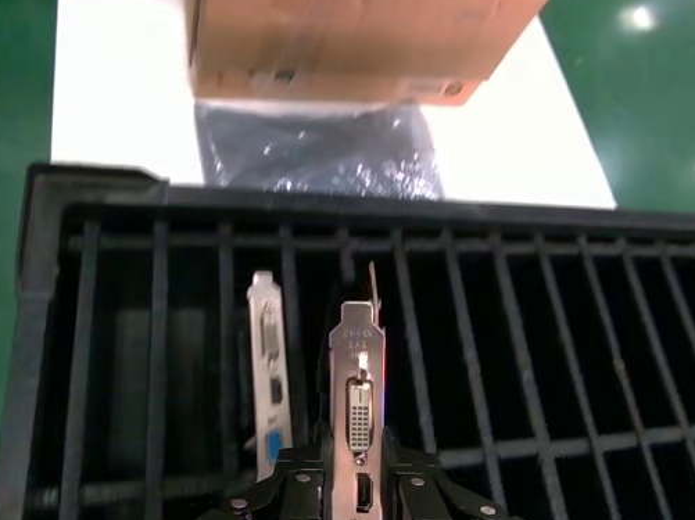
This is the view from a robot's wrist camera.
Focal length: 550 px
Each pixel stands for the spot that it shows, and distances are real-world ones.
As the crow flies, the spot at (692,60) to the spot at (60,255) is 245.9 centimetres.
From where the picture was taken, the spot at (390,70) is about 53.4 centimetres away.
With the spot at (555,78) set to zero depth, the spot at (692,60) sits at 140.2 centimetres.
